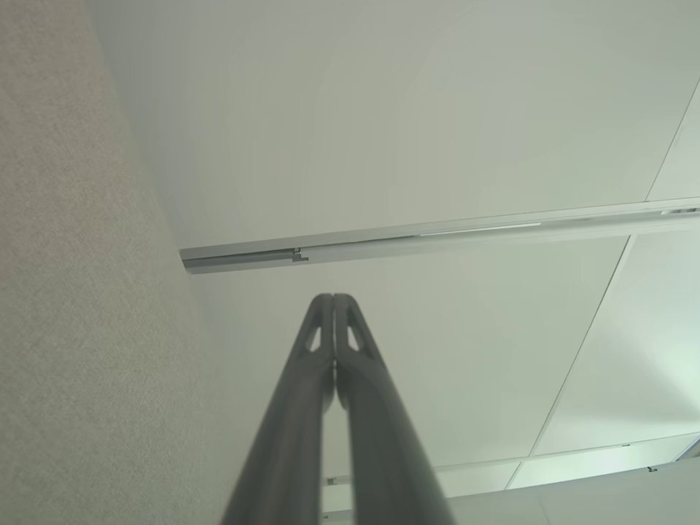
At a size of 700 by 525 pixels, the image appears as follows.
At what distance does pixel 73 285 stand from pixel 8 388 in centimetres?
7.0

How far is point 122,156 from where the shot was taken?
0.295m

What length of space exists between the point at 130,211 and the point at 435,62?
0.415 meters

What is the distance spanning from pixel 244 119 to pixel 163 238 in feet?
0.740

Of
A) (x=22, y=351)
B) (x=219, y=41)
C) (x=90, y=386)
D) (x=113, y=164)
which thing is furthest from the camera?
(x=219, y=41)

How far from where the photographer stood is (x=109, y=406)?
23.2cm

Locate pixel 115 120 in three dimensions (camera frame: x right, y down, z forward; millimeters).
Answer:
(-195, -118, 287)

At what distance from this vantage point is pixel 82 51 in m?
0.253

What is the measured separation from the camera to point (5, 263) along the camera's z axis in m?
0.166

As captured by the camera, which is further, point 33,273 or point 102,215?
point 102,215

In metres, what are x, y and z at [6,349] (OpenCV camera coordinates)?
(-0.164, 0.042, 0.162)

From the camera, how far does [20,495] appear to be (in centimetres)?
16.0

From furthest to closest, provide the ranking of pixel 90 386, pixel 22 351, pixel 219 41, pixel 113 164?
pixel 219 41 > pixel 113 164 > pixel 90 386 > pixel 22 351

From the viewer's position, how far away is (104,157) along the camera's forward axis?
10.41 inches

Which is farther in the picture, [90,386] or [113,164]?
[113,164]

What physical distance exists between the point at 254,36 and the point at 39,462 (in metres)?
0.465

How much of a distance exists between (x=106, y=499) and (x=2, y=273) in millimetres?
156

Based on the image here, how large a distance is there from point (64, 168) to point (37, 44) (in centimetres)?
7.7

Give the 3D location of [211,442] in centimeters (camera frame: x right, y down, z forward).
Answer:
(-16.3, 21.3, 42.1)

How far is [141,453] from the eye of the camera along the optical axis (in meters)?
0.266

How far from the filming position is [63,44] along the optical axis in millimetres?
229

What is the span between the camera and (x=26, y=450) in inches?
6.53

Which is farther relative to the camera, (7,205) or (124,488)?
(124,488)
